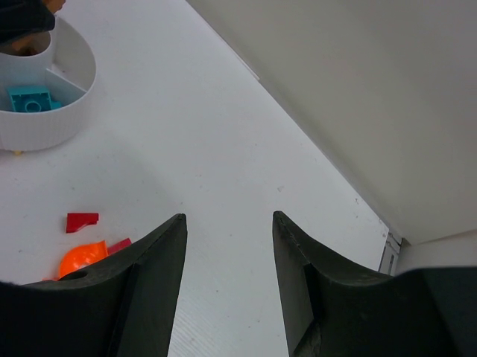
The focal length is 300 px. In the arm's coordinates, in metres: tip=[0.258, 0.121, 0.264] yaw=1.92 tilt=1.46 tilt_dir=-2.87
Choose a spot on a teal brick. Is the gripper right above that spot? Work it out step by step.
Teal brick: at (30, 99)
Spot straight below the gripper: (120, 298)
Error right in the picture ≈ -0.135 m
Error up in the picture ≈ 0.151 m
Picture right, in the arm's axes = (cos(yaw), sin(yaw)) = (cos(1.92), sin(1.92)) = (-0.342, 0.940)
Picture up, in the arm's axes = (-sin(yaw), cos(yaw)) = (-0.940, -0.342)
Move = error right * picture right + error up * picture up = -0.135 * (-0.342, 0.940) + 0.151 * (-0.940, -0.342) = (-0.096, -0.179) m
Target = tip + move = (0.258, 0.121) + (-0.096, -0.179) = (0.162, -0.058) m
Length of the move = sqrt((-0.096)^2 + (-0.179)^2) = 0.203 m
Lined up (within 0.02 m)? 0.203 >= 0.02, so no
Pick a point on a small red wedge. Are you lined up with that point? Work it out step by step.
Small red wedge: at (80, 221)
Spot straight below the gripper: (120, 298)
Error right in the picture ≈ -0.061 m
Error up in the picture ≈ 0.072 m
Picture right, in the arm's axes = (cos(yaw), sin(yaw)) = (cos(1.92), sin(1.92)) = (-0.342, 0.940)
Picture up, in the arm's axes = (-sin(yaw), cos(yaw)) = (-0.940, -0.342)
Move = error right * picture right + error up * picture up = -0.061 * (-0.342, 0.940) + 0.072 * (-0.940, -0.342) = (-0.047, -0.082) m
Target = tip + move = (0.258, 0.121) + (-0.047, -0.082) = (0.211, 0.039) m
Length of the move = sqrt((-0.047)^2 + (-0.082)^2) = 0.095 m
Lined up (within 0.02 m)? 0.095 >= 0.02, so no
